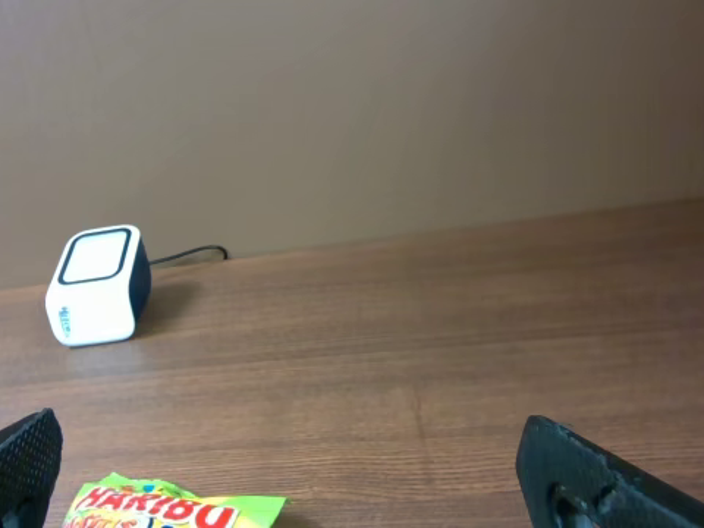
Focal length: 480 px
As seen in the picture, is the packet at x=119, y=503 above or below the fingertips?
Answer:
In the picture, the packet at x=119, y=503 is below the fingertips.
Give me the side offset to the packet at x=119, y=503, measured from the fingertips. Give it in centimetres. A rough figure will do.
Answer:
10 centimetres to the left to line up with the packet at x=119, y=503.
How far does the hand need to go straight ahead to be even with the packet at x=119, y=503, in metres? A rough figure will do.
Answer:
0.12 metres from the fingertips.
